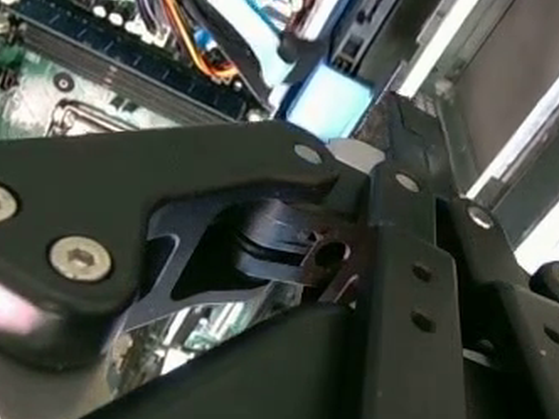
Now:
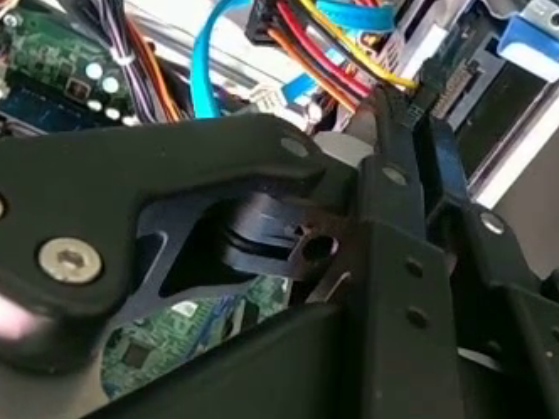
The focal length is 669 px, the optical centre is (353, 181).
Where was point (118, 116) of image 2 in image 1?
[121, 22]
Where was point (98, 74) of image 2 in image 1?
out of view
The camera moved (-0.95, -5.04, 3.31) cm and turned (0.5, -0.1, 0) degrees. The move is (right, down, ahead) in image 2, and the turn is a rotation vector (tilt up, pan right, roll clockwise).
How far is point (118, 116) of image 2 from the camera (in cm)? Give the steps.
Match in image 1: (121, 22)
Lens distortion: small
With the camera's turn undone = (121, 22) rotated by (-0.5, 0.1, 0) degrees = (123, 28)
Disparity in y = 28 - 116 = -88 px
Pixels from centre = 28 - 181 = -153 px
Depth = (focal length * move down - pixels from centre * move ahead) / disparity = (669 * (-5.04) - (-153) * 3.31) / (-88) = (-3371.76 - (-506.43)) / (-88) = -2865.33 / (-88) = 32.6 cm
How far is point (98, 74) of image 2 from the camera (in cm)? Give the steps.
Match in image 1: out of view, so can't triangulate
Depth by eye: about 31.7 cm
